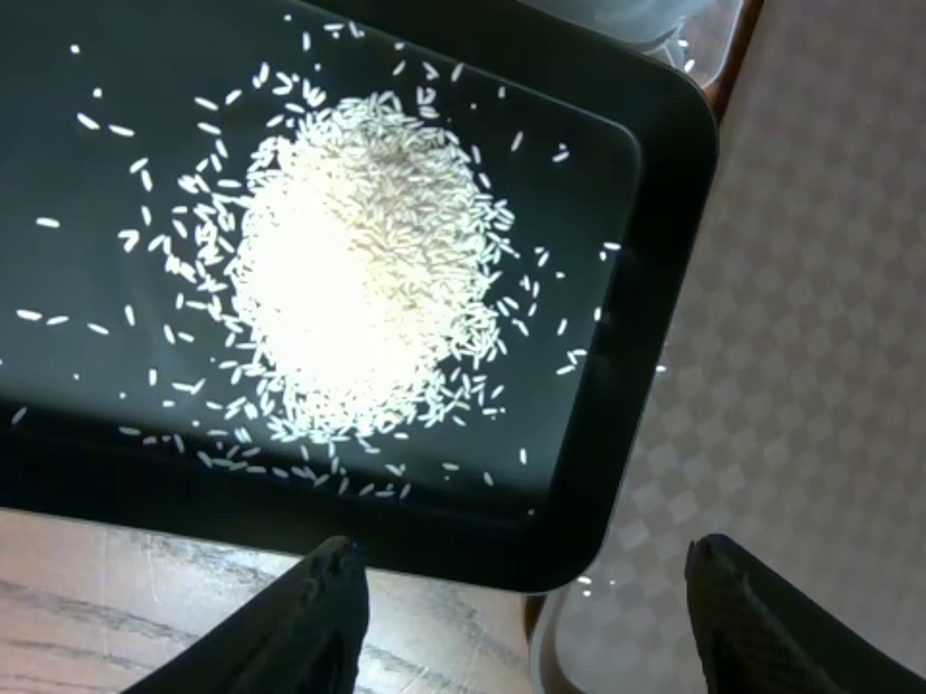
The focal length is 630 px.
The black tray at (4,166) is how far from the camera? -> 0.199 m
Gripper needs to go left or right to reach the black tray? -> left
How far above or below the gripper's pointing line does the black tray sit in the in-hand camera? -> up 0.037 m
